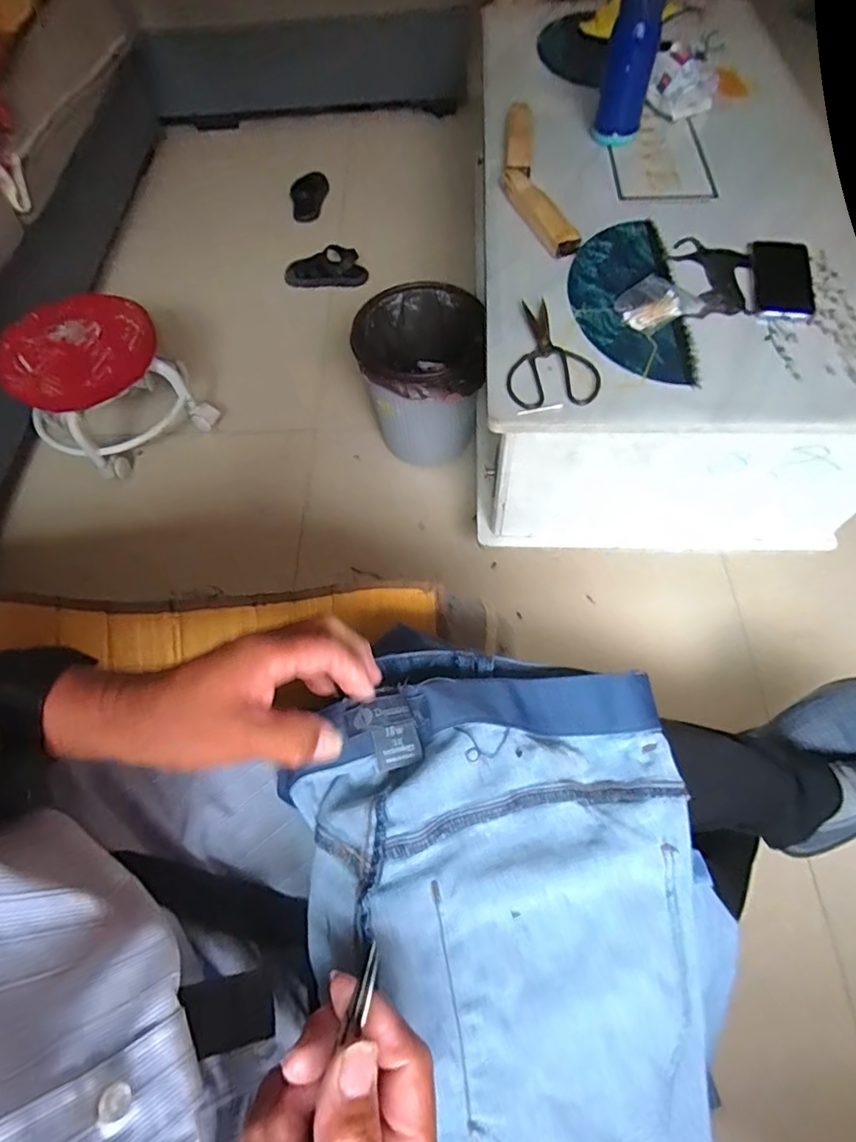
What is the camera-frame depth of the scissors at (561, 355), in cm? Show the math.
Opposite edges: (542, 299), (542, 409)
True size across the line of sight ≈ 14.5 cm
Apparent size = 409 − 299 = 110 px
Focal length ≈ 540 px
Distance from the camera = focal length × true size ÷ apparent size = 540 × 14.5 ÷ 110 = 71.2 cm
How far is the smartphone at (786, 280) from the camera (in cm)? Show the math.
Opposite edges: (781, 242), (781, 319)
True size across the line of sight ≈ 11.0 cm
Apparent size = 319 − 242 = 77 px
Distance from the camera = focal length × true size ÷ apparent size = 540 × 11.0 ÷ 77 = 77.1 cm
